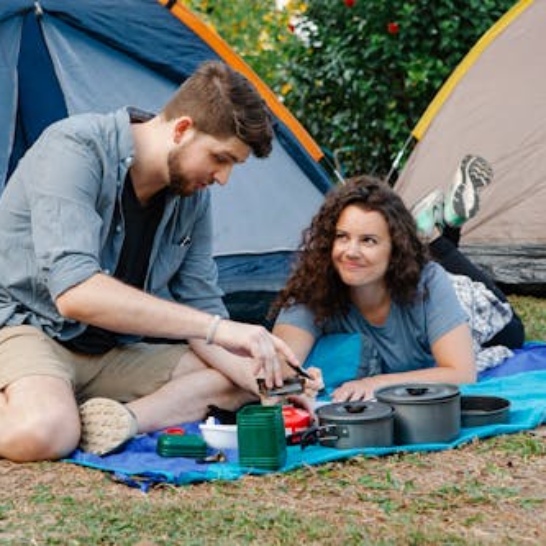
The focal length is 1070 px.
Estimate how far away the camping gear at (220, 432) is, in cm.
259.8
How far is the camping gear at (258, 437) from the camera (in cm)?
238.7
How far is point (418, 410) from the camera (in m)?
2.570
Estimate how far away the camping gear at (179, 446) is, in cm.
252.5
